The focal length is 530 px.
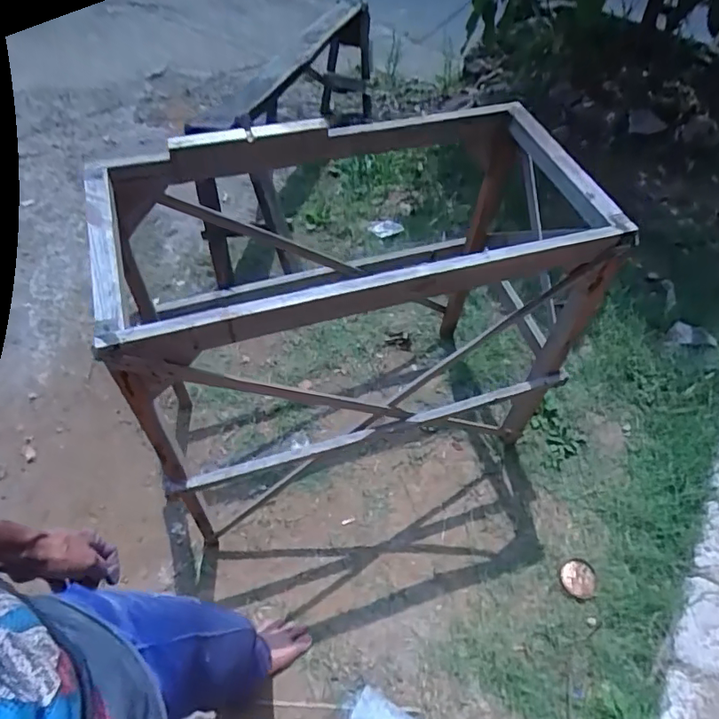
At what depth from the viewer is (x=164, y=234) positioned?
6.374 ft

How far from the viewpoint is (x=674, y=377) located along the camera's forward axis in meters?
1.664

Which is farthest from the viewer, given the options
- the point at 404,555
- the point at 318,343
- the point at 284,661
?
the point at 318,343

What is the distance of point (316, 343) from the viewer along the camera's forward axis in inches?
66.62

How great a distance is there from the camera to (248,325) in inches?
30.18

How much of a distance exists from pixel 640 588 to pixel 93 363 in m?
1.598

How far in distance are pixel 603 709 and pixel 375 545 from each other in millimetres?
597

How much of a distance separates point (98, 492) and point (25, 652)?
1.157 m

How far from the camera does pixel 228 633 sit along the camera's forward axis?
29.65 inches

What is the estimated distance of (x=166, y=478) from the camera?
3.382 feet

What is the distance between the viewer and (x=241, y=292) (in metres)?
1.291

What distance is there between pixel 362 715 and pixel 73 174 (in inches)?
84.65

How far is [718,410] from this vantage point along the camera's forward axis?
5.152 feet

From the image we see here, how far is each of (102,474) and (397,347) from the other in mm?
935

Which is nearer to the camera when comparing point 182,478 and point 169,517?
point 182,478

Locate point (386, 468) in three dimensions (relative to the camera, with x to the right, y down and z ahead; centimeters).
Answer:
(7.5, 30.3, 146.7)

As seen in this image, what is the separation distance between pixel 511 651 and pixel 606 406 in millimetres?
782

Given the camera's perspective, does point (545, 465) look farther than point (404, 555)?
Yes

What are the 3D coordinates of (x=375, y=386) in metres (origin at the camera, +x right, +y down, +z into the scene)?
(0.051, 0.084, 1.625)

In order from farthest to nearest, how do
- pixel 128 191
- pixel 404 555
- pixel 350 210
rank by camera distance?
pixel 350 210 > pixel 404 555 > pixel 128 191

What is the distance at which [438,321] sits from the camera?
176.4 cm

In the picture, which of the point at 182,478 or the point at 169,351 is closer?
the point at 169,351

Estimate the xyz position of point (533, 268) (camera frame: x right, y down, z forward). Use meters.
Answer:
(0.301, -0.157, 0.910)
